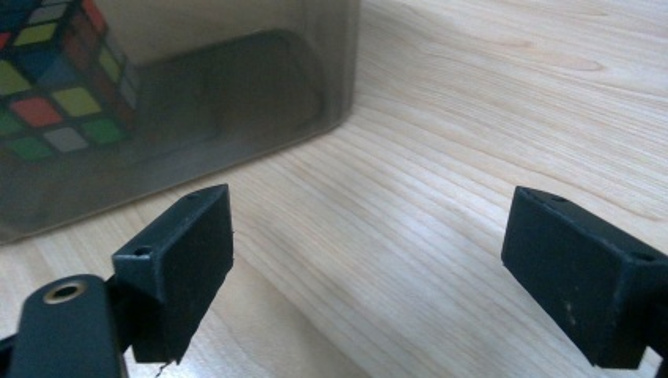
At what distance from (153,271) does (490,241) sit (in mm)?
123

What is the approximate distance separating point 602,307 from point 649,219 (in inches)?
4.11

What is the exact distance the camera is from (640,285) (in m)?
0.062

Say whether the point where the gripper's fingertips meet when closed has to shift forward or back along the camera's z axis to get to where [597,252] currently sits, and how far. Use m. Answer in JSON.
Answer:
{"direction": "back", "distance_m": 0.045}

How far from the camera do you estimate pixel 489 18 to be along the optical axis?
0.239m

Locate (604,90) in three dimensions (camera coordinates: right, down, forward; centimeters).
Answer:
(14.8, -5.4, 18.5)

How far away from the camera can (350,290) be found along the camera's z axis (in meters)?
0.130

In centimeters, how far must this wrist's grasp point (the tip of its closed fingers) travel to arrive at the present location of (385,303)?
3.8

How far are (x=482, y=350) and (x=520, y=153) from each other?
9.6 cm

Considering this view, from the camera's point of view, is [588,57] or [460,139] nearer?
[460,139]

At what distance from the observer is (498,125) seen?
0.577ft

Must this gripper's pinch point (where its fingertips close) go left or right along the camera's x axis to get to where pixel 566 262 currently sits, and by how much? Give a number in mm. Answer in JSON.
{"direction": "right", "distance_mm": 43}

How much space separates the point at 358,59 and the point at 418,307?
6.33 inches

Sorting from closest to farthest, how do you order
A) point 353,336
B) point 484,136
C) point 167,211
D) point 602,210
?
point 167,211
point 353,336
point 602,210
point 484,136

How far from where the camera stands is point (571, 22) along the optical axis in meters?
0.227

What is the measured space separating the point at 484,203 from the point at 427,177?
0.027m

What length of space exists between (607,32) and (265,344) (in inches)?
10.69

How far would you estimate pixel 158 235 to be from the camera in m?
0.068

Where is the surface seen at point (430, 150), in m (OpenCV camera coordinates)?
(0.049, -0.020, 0.169)

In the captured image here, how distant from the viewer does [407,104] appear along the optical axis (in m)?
0.190

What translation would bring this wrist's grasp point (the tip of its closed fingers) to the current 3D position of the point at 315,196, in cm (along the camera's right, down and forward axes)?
(-1.7, -0.5, 4.5)

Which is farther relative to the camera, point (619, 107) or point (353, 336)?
point (619, 107)

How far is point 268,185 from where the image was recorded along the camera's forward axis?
0.164 metres

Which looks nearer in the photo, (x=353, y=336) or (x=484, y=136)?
(x=353, y=336)

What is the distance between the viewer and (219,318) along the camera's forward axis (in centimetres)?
12.7

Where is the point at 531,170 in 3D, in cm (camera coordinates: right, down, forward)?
(9.2, -0.9, 15.7)

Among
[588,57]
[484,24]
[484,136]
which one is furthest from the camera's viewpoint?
[484,24]
